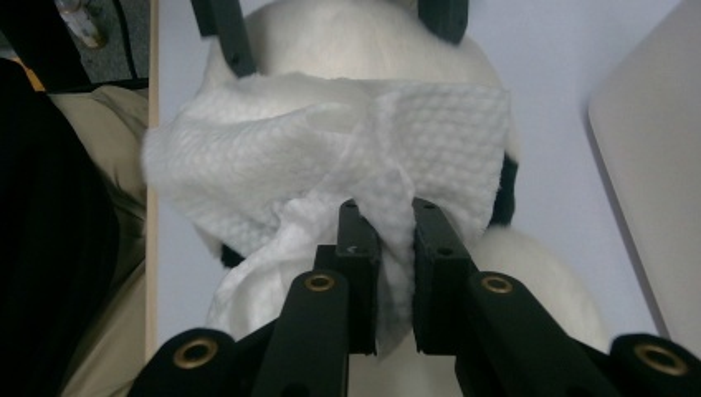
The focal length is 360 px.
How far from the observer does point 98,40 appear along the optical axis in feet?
3.407

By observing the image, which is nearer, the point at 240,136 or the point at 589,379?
the point at 589,379

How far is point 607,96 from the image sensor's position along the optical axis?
24.1 centimetres

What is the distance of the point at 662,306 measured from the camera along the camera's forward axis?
0.210 m

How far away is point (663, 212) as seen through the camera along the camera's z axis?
0.674 feet

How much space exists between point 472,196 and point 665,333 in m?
0.195

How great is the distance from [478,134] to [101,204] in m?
0.324

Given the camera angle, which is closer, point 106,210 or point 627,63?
point 627,63

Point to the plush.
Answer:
(364,40)

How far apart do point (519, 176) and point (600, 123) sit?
0.068 m

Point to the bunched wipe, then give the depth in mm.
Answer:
[290,157], 98 mm

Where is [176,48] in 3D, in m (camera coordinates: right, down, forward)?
(-0.130, -0.112, 0.266)

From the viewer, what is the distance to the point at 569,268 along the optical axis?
0.732ft

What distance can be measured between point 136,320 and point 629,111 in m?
0.395

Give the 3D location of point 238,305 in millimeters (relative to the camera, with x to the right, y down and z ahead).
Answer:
(-29, 28, 93)

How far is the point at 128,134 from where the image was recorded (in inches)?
13.31

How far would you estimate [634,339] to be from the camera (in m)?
0.055

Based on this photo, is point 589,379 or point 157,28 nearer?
point 589,379

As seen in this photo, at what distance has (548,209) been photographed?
0.239 m
